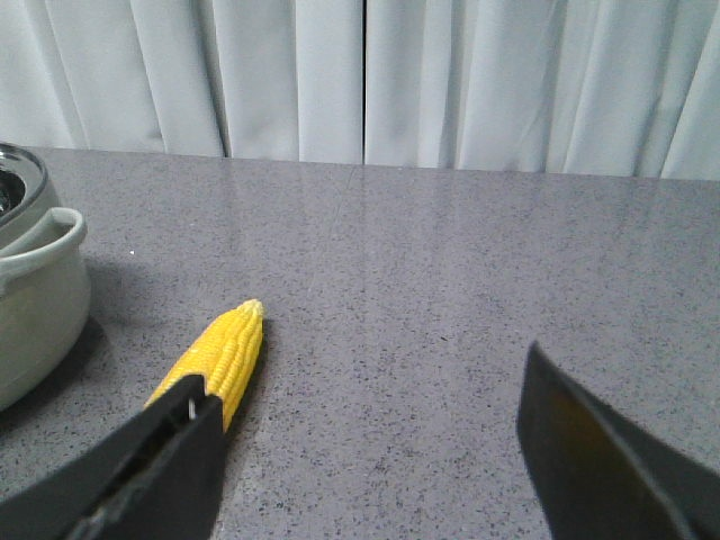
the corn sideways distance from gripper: left by 3.7 inches
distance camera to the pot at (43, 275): 14.3 inches
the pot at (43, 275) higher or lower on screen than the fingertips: higher
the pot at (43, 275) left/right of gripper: left
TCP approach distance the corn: 9.0 inches
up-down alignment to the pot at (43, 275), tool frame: down by 2.7 inches
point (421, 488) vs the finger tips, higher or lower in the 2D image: lower
